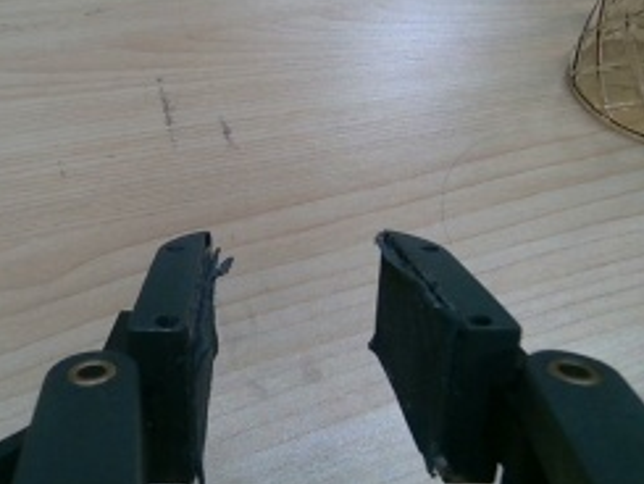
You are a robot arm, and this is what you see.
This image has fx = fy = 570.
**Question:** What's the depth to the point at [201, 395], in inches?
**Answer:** I'd say 3.2 in.

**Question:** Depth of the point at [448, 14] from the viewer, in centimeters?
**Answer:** 27.9 cm or so.

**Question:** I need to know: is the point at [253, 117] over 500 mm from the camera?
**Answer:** No

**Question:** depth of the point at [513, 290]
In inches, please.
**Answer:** Maybe 7.6 in.

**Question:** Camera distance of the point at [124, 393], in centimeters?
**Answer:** The camera is 6.4 cm from the point at [124, 393].

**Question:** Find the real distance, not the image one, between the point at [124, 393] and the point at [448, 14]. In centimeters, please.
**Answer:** Just about 26.1 cm.

